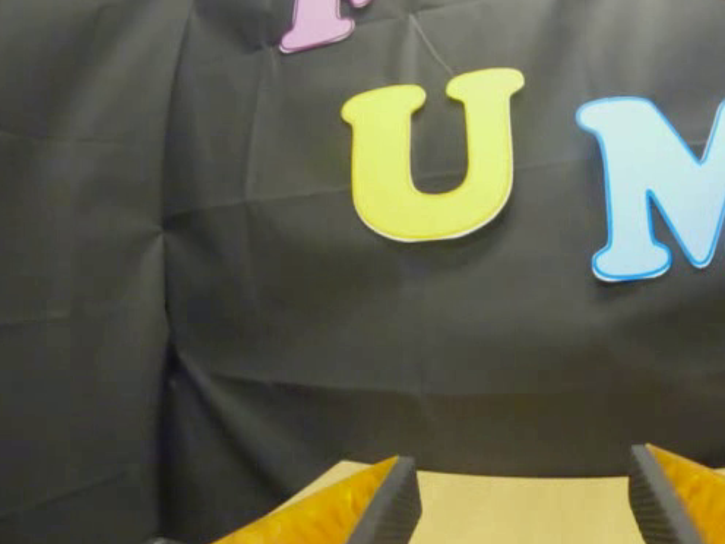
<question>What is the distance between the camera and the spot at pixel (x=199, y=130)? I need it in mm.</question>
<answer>It's roughly 1088mm from the lens.</answer>
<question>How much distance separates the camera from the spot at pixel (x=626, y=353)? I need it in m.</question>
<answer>Close to 0.661m.</answer>
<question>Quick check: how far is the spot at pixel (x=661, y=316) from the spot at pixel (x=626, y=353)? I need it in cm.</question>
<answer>Looks like 9.1cm.</answer>
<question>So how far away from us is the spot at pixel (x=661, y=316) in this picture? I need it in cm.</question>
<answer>It's 63.5cm away.</answer>
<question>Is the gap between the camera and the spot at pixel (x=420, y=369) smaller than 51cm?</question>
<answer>no</answer>
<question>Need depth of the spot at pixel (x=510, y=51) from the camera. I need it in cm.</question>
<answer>It's 77.2cm away.</answer>
